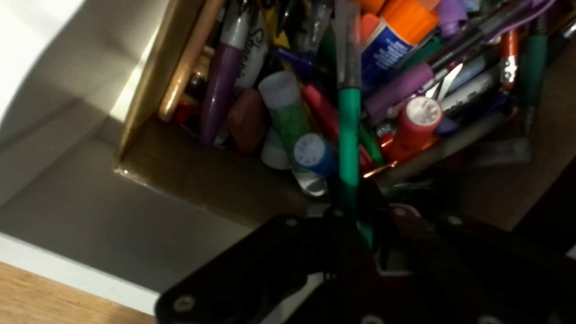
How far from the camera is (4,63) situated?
9.4 centimetres

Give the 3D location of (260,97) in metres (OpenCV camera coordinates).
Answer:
(-0.016, -0.035, 0.174)

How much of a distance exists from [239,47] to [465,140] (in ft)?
0.449

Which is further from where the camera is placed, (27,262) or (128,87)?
(128,87)

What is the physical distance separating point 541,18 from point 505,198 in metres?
0.100

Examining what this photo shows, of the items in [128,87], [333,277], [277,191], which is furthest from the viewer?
[128,87]

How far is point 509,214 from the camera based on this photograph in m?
0.183

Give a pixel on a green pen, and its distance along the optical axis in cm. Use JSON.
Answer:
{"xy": [348, 131], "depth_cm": 15.4}

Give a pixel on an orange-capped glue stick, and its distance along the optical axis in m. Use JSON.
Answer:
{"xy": [391, 42], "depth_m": 0.175}

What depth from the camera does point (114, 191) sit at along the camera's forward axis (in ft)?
0.619

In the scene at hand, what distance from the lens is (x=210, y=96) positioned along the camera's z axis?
0.540 feet

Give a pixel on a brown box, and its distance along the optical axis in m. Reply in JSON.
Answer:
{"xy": [148, 99], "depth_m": 0.138}

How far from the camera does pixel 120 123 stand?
8.97 inches

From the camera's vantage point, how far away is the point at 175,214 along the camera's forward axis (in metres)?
0.206

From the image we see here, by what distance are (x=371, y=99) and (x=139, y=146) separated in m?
0.114

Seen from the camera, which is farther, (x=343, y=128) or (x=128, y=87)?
(x=128, y=87)

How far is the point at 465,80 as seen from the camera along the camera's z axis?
0.697ft

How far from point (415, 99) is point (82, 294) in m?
0.765

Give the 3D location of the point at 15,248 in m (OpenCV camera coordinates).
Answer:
(-0.107, 0.033, 0.129)

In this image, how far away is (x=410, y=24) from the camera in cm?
17.0
